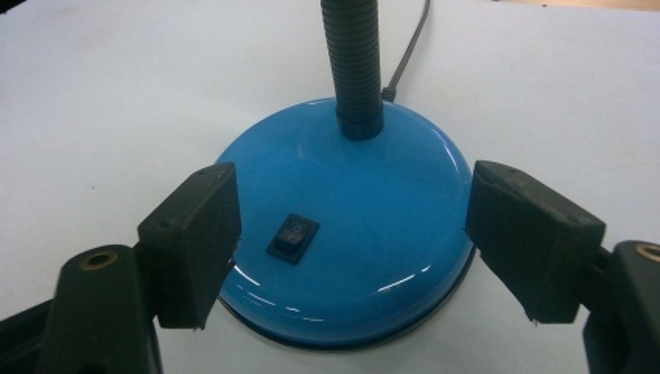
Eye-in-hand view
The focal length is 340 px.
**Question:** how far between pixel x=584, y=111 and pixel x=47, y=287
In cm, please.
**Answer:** 31.2cm

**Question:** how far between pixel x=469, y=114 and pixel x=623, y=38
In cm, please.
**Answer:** 14.1cm

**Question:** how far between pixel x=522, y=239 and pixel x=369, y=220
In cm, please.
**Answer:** 7.0cm

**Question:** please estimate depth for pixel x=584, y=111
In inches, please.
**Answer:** 7.9in

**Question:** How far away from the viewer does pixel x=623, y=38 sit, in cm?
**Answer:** 24.1cm

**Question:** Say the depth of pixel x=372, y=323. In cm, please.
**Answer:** 12.7cm

